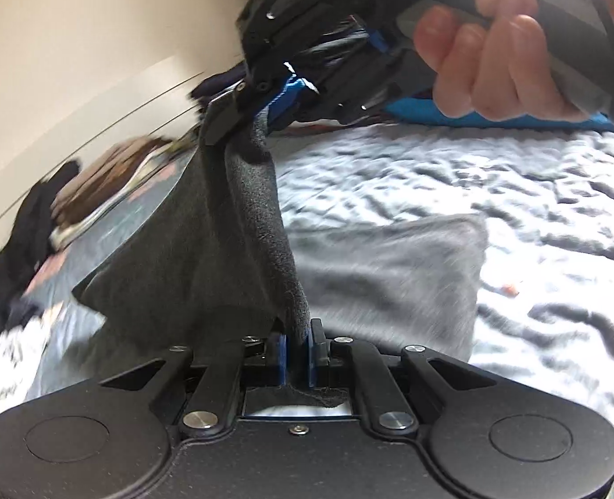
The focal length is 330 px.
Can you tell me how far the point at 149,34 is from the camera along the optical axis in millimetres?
1457

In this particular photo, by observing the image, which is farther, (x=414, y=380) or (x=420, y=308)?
(x=420, y=308)

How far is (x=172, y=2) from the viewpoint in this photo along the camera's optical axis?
147.6 centimetres

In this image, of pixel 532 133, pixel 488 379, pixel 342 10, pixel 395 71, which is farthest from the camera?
pixel 532 133

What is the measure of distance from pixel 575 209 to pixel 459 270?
0.540ft

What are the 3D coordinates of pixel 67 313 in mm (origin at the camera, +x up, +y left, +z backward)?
(-144, 533, -594)

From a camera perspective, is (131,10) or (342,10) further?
(131,10)

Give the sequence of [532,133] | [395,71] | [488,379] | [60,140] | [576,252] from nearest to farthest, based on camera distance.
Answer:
[488,379] → [395,71] → [576,252] → [532,133] → [60,140]

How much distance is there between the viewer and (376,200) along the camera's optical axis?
0.452 metres

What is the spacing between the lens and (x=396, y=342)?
0.246m

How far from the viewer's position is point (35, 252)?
3.253ft

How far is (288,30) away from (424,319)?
229 mm

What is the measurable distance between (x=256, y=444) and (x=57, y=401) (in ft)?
0.155

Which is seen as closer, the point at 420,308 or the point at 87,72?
the point at 420,308

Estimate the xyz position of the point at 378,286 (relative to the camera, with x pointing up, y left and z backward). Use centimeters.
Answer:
(-3.4, -6.6, -30.6)

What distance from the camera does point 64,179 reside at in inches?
42.86

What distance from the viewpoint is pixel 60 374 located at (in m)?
0.413

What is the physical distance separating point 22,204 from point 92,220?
1.307 feet

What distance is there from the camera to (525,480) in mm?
38

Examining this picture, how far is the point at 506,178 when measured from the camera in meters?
0.364

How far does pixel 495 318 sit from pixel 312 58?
64.5cm

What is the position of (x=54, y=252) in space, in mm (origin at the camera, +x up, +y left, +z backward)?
(-15, 1026, -1073)

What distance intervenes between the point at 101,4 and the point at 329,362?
84.59 inches
